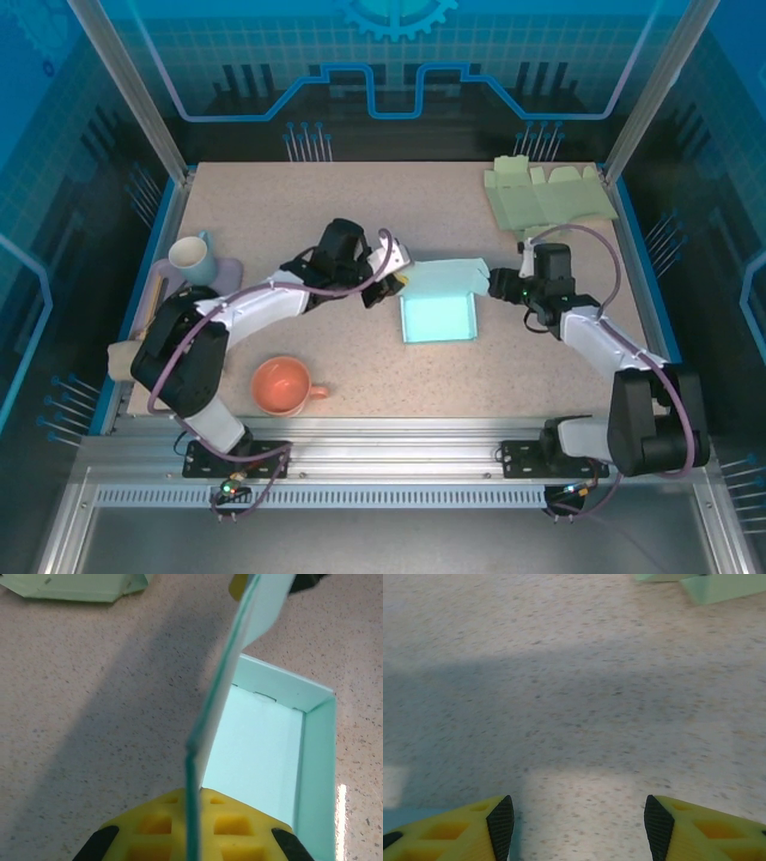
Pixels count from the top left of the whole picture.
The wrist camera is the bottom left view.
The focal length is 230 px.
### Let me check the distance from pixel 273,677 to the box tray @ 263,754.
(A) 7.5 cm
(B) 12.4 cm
A

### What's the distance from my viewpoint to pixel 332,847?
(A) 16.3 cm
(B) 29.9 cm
A

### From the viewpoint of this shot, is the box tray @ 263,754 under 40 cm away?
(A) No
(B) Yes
B

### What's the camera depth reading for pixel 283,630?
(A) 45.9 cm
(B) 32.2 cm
B

